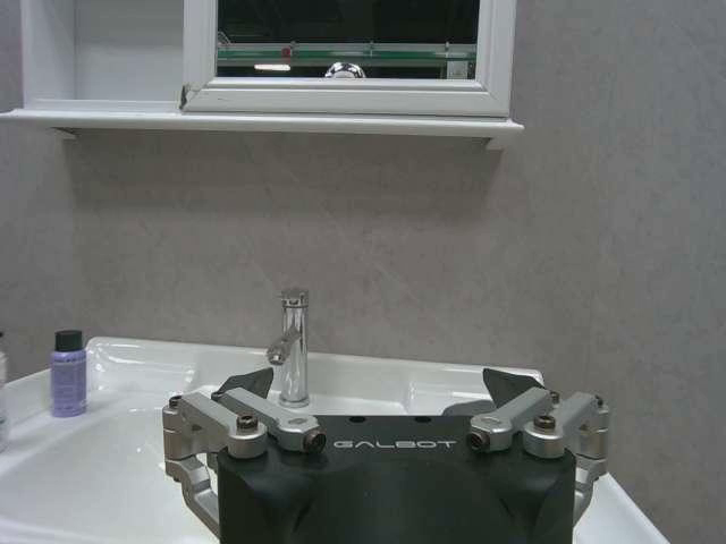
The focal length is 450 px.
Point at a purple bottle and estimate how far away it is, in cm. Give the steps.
Pixel: (68, 374)
Edges: (68, 330), (68, 416)
Apparent size = 416 - 330 = 86 px
Real size ~ 12.4 cm
Distance = focal length * real size / apparent size = 450 * 12.4 / 86 = 64.9 cm
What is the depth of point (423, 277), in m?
0.759
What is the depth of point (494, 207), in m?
0.736
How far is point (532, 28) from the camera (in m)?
0.704
